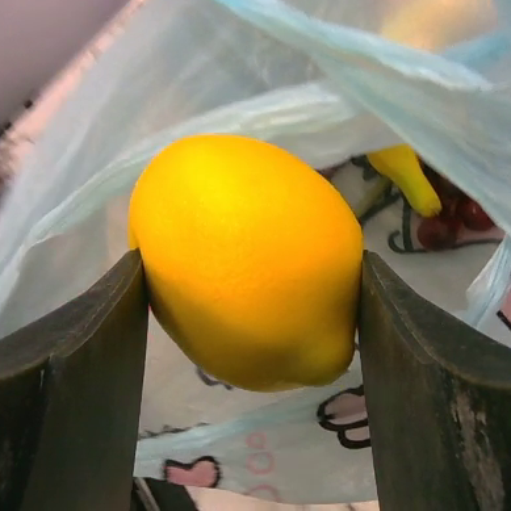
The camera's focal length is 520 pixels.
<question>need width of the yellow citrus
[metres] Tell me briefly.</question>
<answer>Around 0.055 m across.</answer>
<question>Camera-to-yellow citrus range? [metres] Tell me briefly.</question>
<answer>Approximately 0.118 m.</answer>
